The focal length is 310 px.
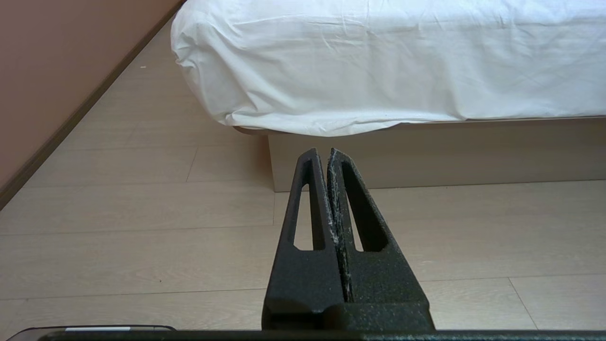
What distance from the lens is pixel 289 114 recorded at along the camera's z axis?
0.737 meters

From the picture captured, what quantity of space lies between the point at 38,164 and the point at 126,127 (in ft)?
1.064

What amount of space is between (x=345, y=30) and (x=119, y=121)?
1.123 metres

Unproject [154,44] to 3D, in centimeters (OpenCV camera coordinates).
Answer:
(-94.2, -80.6, 193.0)

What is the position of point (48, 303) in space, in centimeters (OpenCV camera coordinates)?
(-62.4, 32.0, 75.0)

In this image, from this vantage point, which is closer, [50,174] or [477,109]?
[477,109]

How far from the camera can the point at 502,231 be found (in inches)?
34.97

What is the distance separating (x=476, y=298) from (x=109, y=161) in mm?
1253

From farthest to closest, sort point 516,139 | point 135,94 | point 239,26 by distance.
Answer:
point 135,94
point 516,139
point 239,26

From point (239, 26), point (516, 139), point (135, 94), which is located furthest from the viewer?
point (135, 94)

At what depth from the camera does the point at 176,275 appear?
0.796 m

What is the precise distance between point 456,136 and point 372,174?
26.4 centimetres

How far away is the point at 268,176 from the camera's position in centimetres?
105.8

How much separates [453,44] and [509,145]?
1.442 feet

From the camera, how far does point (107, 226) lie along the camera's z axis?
0.916 metres

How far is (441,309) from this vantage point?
28.58 inches

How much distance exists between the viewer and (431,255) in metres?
0.833

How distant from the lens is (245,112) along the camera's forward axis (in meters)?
0.731

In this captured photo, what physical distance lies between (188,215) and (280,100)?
1.574ft

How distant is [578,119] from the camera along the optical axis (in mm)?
752

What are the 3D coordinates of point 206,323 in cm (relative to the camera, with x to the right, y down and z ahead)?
(-22.2, 34.7, 70.4)

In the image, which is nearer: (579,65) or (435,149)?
(579,65)
